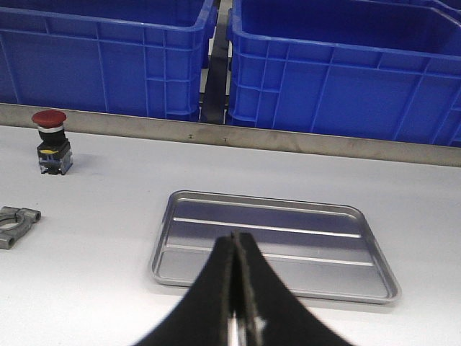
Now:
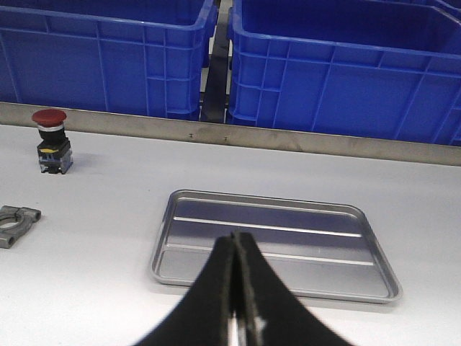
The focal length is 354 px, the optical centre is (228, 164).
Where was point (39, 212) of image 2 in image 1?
[38, 213]
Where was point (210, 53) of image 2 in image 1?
[210, 54]
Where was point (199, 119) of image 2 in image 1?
[199, 120]
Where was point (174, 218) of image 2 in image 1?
[174, 218]
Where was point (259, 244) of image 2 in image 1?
[259, 244]
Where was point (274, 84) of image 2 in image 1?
[273, 85]
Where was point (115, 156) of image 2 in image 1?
[115, 157]
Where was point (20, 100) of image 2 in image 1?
[20, 101]
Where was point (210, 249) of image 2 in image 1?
[210, 249]
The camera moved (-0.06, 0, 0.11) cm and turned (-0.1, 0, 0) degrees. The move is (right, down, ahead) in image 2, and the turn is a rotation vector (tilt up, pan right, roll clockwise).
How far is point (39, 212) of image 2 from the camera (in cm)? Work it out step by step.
Same point in image 1: (38, 213)
Lens distortion: small
Without the rotation = (38, 213) rotated by (0.1, 0, 0) degrees = (38, 212)
Parallax in x = 38 - 39 = -1 px, too small to triangulate
Depth by eye ≈ 38.0 cm
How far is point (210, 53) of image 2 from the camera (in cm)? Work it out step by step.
Same point in image 1: (210, 54)
Lens distortion: small
Without the rotation = (210, 54) rotated by (0.1, 0, 0) degrees = (210, 53)
Parallax in x = 210 - 210 = 0 px, too small to triangulate
Depth by eye ≈ 83.7 cm
